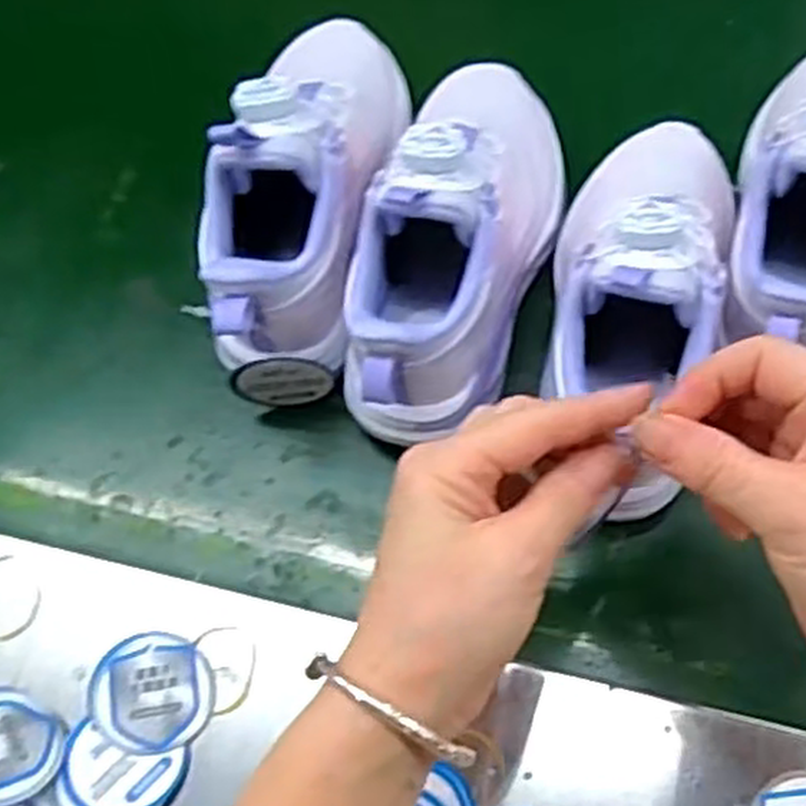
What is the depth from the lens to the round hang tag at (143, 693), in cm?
40.4
